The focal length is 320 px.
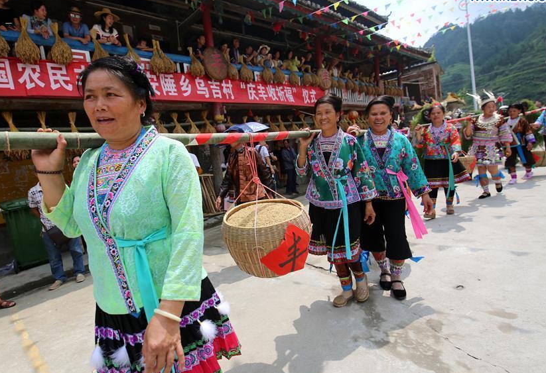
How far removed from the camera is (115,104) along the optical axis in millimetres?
1156

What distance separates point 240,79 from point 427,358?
6604 millimetres

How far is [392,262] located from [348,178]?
0.96 m

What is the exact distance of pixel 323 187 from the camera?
267cm

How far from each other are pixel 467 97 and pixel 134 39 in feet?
109

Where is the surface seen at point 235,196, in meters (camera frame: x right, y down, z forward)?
(-0.50, 0.13, 4.23)

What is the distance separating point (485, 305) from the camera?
2518 millimetres

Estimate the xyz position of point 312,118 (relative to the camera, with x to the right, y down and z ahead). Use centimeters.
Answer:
(143, -242, 1127)

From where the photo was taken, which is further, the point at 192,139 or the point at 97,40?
the point at 97,40

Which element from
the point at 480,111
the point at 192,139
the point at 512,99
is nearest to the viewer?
the point at 192,139

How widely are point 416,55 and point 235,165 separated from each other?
41.7 feet

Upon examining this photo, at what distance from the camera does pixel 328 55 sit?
11979 millimetres

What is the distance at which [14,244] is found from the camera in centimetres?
493

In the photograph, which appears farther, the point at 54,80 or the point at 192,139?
the point at 54,80

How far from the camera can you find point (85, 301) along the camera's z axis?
3.59 metres

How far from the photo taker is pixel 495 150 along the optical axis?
250 inches

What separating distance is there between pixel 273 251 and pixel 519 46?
2336 inches

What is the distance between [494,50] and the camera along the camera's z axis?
4907cm

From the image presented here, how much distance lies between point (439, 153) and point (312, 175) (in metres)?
3.23

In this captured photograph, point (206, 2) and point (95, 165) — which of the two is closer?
point (95, 165)

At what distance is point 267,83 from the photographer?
7.98 meters

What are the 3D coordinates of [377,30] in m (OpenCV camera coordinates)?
(3.73, -5.57, 11.16)

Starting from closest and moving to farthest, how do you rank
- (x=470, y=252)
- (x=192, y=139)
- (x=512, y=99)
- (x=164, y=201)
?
(x=164, y=201)
(x=192, y=139)
(x=470, y=252)
(x=512, y=99)
